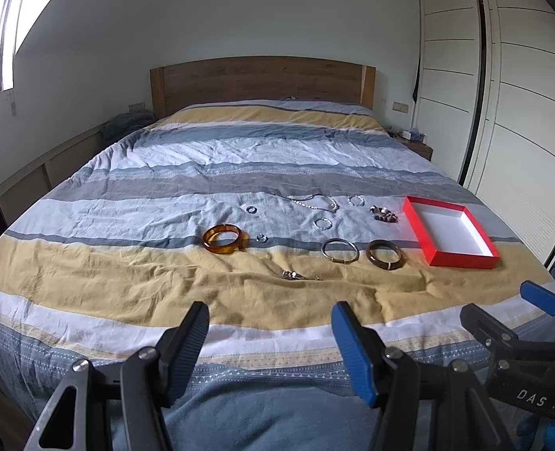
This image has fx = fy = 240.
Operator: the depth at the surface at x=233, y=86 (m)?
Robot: approximately 1.684 metres
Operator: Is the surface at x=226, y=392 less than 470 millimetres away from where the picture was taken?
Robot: yes
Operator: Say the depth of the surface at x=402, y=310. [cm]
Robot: approximately 31.7 centimetres
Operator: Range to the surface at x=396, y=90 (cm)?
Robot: approximately 178.7 centimetres
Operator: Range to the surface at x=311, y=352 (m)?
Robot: approximately 0.255 metres
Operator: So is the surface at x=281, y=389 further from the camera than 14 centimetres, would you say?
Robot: yes
